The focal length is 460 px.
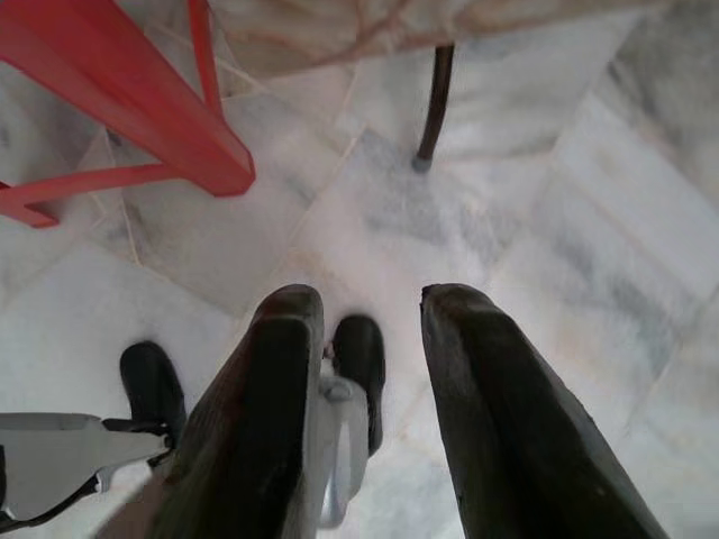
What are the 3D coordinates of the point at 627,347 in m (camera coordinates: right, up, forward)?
(0.397, -0.119, 0.646)

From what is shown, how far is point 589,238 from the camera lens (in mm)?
649

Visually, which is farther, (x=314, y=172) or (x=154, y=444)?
(x=314, y=172)

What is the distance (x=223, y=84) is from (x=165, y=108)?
0.259 metres

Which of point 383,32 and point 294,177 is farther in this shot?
point 294,177

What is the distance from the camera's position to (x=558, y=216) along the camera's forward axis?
650 millimetres

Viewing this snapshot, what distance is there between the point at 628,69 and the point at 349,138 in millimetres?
427

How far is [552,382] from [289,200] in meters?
0.612

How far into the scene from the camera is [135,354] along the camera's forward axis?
0.634m

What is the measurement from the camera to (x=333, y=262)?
25.62 inches

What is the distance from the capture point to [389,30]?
14.53 inches

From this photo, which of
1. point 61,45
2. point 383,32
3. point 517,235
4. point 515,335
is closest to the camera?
point 515,335

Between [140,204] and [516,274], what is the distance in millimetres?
553

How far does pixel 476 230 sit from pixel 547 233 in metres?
0.104

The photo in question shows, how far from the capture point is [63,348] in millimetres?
652

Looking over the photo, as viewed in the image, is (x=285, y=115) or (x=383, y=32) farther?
(x=285, y=115)

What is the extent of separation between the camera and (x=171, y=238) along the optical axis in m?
0.653

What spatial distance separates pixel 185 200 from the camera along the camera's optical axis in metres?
0.654

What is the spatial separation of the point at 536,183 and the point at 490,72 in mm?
177

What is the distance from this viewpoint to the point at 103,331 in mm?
651

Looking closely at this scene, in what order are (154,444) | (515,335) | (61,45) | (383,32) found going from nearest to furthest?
(515,335) < (61,45) < (383,32) < (154,444)

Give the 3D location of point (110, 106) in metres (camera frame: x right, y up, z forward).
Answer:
(-0.202, 0.132, 0.373)

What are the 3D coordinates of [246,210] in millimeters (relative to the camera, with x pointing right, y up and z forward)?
(-155, 79, 653)
